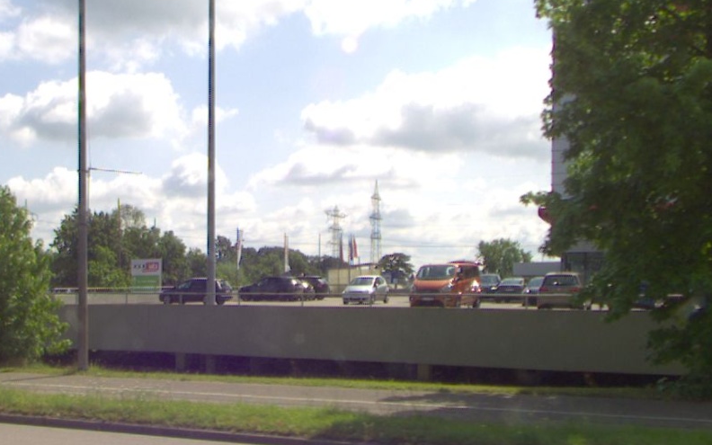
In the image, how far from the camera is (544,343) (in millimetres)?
19965

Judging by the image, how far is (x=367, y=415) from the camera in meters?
11.1

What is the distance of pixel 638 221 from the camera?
15238mm

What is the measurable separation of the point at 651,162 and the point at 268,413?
646 centimetres

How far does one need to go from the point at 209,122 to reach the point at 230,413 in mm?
13701

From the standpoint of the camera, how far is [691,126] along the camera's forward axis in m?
13.0

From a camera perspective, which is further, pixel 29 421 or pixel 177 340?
pixel 177 340

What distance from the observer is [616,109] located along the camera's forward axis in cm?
1240

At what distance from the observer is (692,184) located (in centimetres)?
1303

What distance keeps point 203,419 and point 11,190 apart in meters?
11.9

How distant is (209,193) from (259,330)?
3.91 m

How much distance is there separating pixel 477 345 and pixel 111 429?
36.5 feet

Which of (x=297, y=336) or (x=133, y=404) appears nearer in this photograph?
(x=133, y=404)

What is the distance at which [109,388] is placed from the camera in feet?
49.1

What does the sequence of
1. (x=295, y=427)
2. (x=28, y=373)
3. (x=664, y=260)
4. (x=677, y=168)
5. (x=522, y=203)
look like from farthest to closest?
(x=28, y=373) → (x=522, y=203) → (x=664, y=260) → (x=677, y=168) → (x=295, y=427)

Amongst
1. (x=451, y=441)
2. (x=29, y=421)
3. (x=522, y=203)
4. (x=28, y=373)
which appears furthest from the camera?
(x=28, y=373)

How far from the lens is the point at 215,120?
2386 centimetres

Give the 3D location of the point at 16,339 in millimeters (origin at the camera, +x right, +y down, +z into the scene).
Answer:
(-7750, 2537, 19146)

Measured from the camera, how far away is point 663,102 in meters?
12.1

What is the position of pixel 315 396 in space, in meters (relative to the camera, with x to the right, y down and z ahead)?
(-0.68, 2.68, 14.11)

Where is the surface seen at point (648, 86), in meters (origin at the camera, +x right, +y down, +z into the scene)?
(3.52, -1.57, 11.85)

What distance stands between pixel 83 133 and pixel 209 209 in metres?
5.89

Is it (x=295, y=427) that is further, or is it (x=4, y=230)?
(x=4, y=230)
